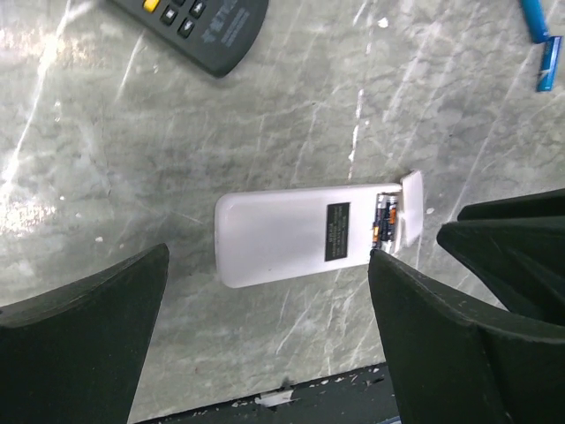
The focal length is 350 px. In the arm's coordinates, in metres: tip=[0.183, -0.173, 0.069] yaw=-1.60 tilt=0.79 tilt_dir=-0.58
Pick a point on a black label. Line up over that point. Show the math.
Black label: pixel (338, 212)
Going straight down, the gripper lands at: (233, 230)
Gap right in the picture ≈ 0.067 m
Gap up in the picture ≈ 0.004 m
Picture right, in the arm's axes = (cos(yaw), sin(yaw)) = (cos(-1.60), sin(-1.60)) = (-0.029, -1.000)
Picture up, in the arm's axes = (-sin(yaw), cos(yaw)) = (1.000, -0.029)
Move = gap right × picture right + gap up × picture up = 0.067 × (-0.029, -1.000) + 0.004 × (1.000, -0.029) = (0.002, -0.067) m
New position = tip + move = (0.183, -0.173) + (0.002, -0.067) = (0.185, -0.240) m
Length of the move = √(0.002² + (-0.067)²) = 0.067 m
Lined up before moving (within 0.02 m)? 0.067 ≥ 0.02, so no
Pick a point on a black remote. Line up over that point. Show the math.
Black remote: pixel (214, 33)
Going straight down, the gripper lands at: (233, 230)
Gap right in the picture ≈ -0.011 m
Gap up in the picture ≈ 0.094 m
Picture right, in the arm's axes = (cos(yaw), sin(yaw)) = (cos(-1.60), sin(-1.60)) = (-0.029, -1.000)
Picture up, in the arm's axes = (-sin(yaw), cos(yaw)) = (1.000, -0.029)
Move = gap right × picture right + gap up × picture up = -0.011 × (-0.029, -1.000) + 0.094 × (1.000, -0.029) = (0.094, 0.008) m
New position = tip + move = (0.183, -0.173) + (0.094, 0.008) = (0.277, -0.165) m
Length of the move = √(0.094² + 0.008²) = 0.094 m
Lined up before moving (within 0.02 m)? 0.094 ≥ 0.02, so no
